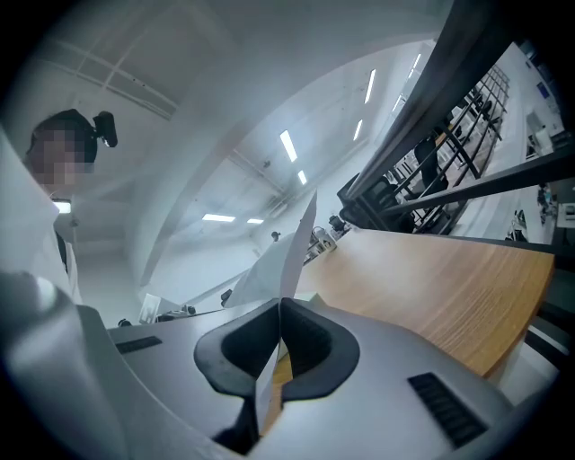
* **the spot at pixel (261, 165) distance from lens (centimetres):** 399
* **the spot at pixel (341, 248) distance from lens (centimetres):** 85
* **the spot at pixel (248, 167) distance from lens (centimetres):** 348
